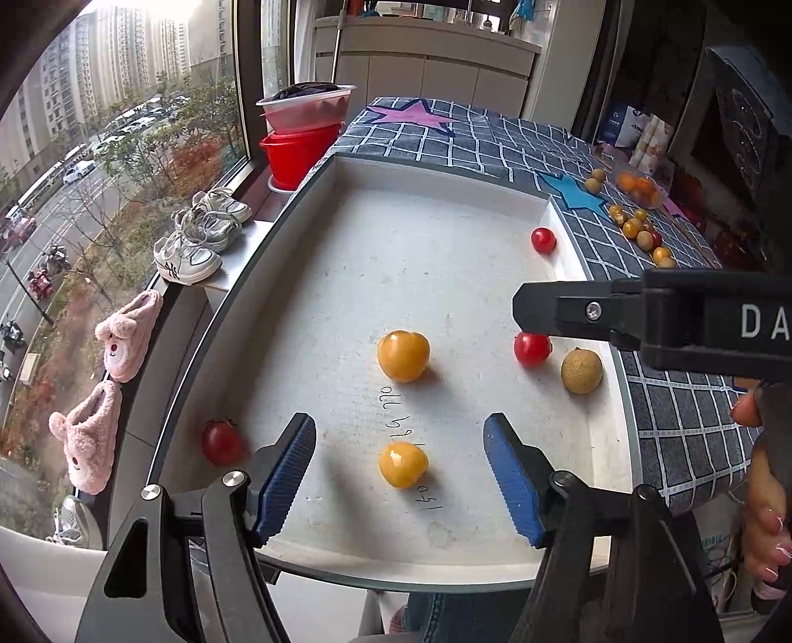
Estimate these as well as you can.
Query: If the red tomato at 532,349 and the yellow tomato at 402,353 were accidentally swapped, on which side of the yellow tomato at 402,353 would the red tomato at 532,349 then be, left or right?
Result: left
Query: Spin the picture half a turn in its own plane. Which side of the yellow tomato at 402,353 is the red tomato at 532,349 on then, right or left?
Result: left
